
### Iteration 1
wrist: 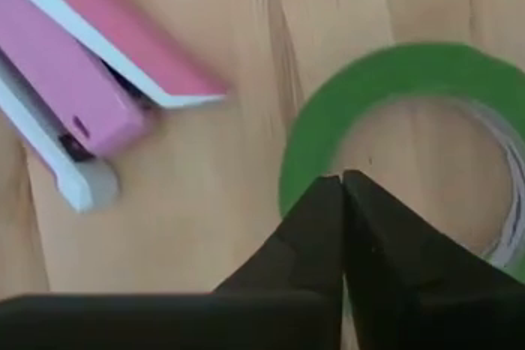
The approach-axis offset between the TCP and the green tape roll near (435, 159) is 9.7 cm.

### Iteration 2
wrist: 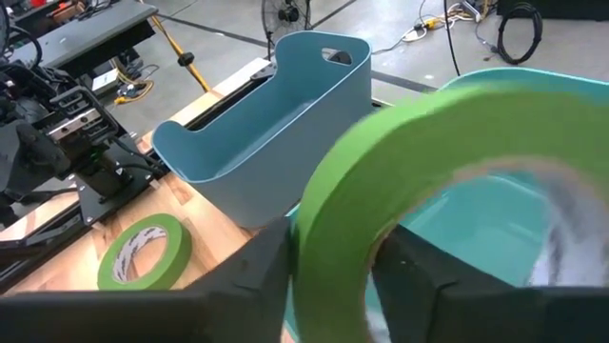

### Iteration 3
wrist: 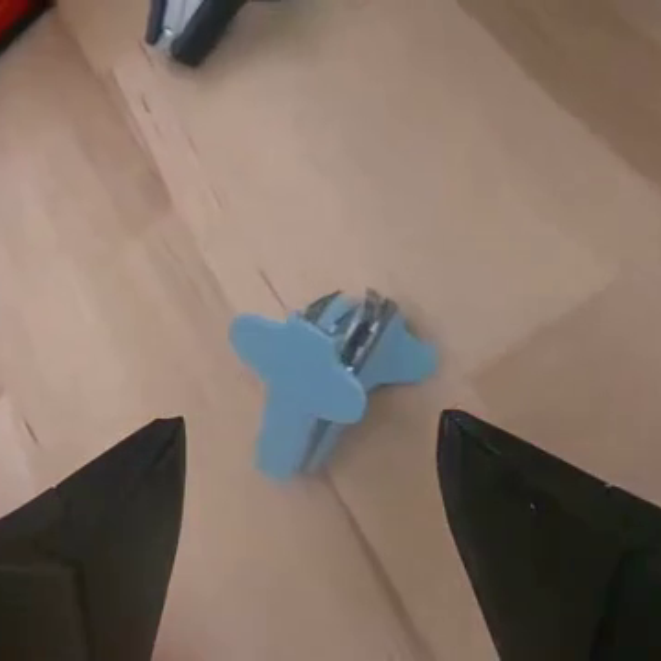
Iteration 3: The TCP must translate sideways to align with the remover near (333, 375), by 0.5 cm right.

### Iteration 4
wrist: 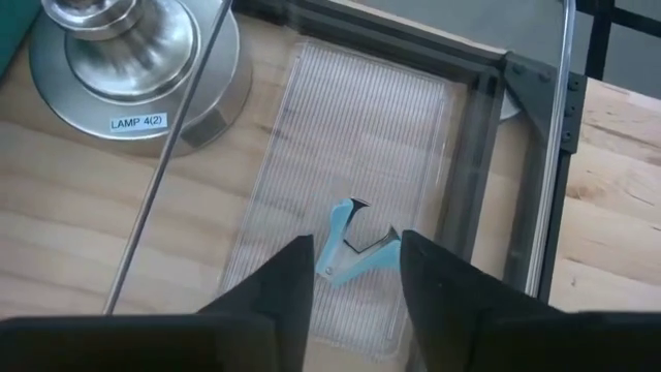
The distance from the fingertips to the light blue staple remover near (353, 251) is 11.5 cm.
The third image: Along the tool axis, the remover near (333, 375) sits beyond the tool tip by 2.4 cm.
